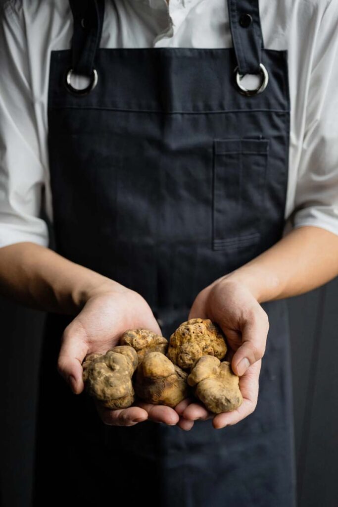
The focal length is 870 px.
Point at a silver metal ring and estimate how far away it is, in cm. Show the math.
Location: (255, 89)
Edges: (237, 85), (268, 79)
Span in the image = sqrt((268 - 237)**2 + (85 - 79)**2) = 32 px
True span ~ 4.2 cm
Distance = focal length * true span / span in the image = 870 * 4.2 / 32 = 114.2 cm
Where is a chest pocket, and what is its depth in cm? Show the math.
Location: (237, 191)
Edges: (232, 249), (243, 139)
Span in the image = sqrt((243 - 232)**2 + (249 - 139)**2) = 111 px
True span ~ 15.4 cm
Distance = focal length * true span / span in the image = 870 * 15.4 / 111 = 120.7 cm
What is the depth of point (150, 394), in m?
1.013
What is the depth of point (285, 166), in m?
1.216
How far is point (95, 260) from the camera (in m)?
1.233
